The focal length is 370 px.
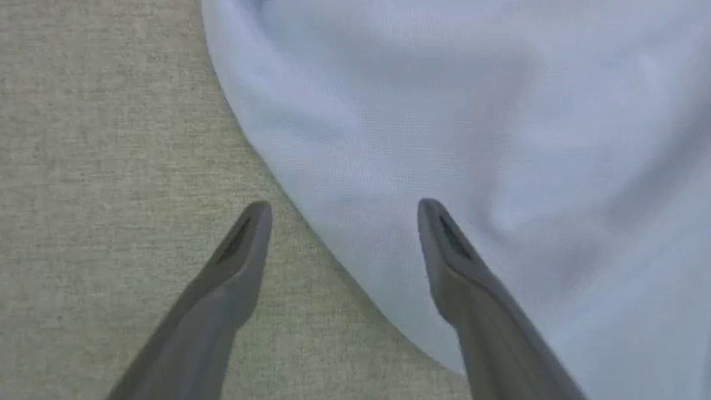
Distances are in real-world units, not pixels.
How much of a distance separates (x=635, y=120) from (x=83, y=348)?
22.9cm

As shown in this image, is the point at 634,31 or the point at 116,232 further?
the point at 634,31

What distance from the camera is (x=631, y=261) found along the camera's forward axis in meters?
0.148

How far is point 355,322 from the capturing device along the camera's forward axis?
13.8cm

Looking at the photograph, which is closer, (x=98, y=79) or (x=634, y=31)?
(x=98, y=79)

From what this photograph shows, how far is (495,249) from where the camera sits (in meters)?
0.143

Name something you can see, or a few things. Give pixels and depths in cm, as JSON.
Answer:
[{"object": "garment", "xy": [491, 117], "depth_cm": 14.1}]

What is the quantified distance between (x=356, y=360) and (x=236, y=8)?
0.432 feet

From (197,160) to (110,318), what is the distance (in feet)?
0.212

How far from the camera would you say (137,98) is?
124 mm

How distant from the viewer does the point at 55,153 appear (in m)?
0.121

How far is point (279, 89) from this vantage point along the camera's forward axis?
12.7 cm

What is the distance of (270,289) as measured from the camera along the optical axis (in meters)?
0.133

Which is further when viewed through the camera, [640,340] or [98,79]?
[640,340]

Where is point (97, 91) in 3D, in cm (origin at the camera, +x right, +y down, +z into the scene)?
(-9.1, -3.9, 12.2)

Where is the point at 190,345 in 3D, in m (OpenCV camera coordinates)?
(-0.029, 0.026, 0.065)

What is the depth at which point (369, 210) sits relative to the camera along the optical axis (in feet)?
0.448

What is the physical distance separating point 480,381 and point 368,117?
0.315 feet
